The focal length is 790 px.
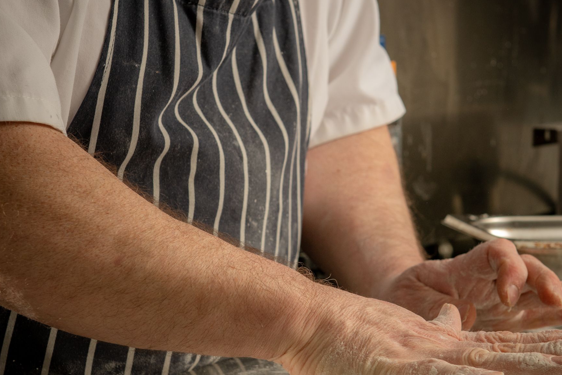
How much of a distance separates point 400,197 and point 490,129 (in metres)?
0.66

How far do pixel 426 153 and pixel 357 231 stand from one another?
0.55m

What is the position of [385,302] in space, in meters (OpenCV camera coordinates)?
(0.11, 0.12, 0.79)

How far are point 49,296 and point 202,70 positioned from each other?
40 cm

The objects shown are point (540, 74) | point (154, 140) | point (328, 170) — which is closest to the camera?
point (154, 140)

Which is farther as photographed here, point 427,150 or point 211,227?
point 427,150

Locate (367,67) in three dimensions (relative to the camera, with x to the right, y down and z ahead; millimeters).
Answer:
(144, -200, 1301)

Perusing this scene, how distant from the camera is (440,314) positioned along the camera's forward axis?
2.82ft

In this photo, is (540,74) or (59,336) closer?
(59,336)

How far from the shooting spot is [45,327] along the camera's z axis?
3.04 ft

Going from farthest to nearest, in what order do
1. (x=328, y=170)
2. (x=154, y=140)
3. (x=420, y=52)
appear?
1. (x=420, y=52)
2. (x=328, y=170)
3. (x=154, y=140)

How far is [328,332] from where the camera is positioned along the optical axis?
0.75 m

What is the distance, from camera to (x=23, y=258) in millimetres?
686

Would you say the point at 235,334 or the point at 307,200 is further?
the point at 307,200

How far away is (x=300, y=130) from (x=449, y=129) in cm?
70

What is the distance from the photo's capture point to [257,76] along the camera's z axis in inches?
42.9

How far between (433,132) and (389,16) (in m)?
0.28

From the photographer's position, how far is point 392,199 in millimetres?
1277

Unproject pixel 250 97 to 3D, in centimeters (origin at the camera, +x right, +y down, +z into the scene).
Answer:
(-4, -12, 108)

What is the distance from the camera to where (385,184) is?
51.0 inches

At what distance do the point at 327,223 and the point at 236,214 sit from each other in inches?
10.8

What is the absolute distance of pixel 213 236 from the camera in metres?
0.76

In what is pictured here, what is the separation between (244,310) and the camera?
736 mm
